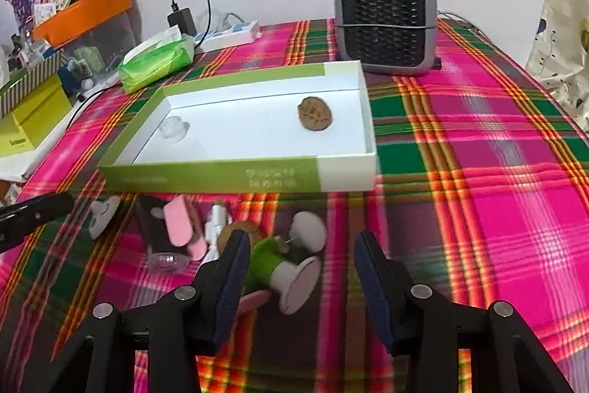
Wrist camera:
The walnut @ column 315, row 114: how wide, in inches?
1.2

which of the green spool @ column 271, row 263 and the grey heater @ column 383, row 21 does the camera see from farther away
grey heater

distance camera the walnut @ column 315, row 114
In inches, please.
9.6

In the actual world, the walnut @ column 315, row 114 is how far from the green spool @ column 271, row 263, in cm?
14.0

